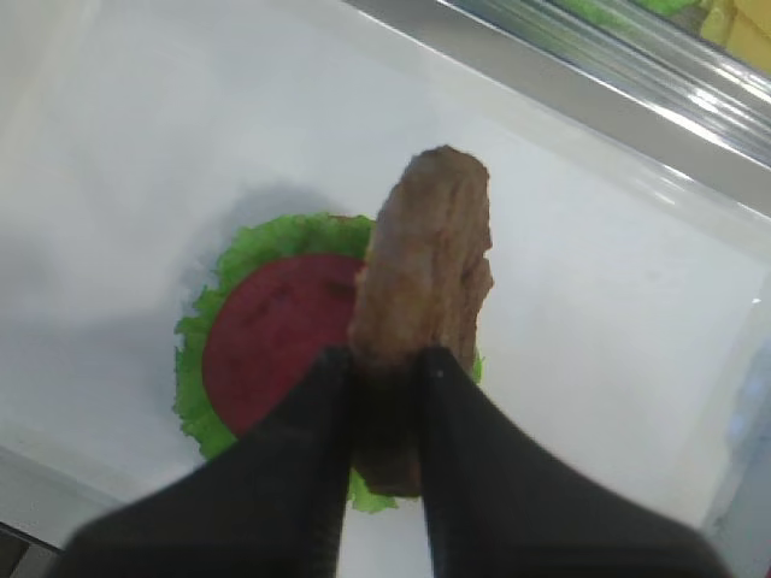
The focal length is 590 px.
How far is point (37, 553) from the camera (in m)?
0.23
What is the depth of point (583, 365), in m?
0.26
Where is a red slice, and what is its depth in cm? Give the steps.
Pixel: (290, 310)
Opposite edges: (206, 391), (353, 257)
Size in the image = sqrt((353 - 206)^2 + (391 - 257)^2) = 199 px
Physical size: about 7.6 cm
Distance = focal length * physical size / size in the image = 590 * 7.6 / 199 = 22.5 cm
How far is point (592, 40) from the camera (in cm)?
21.9
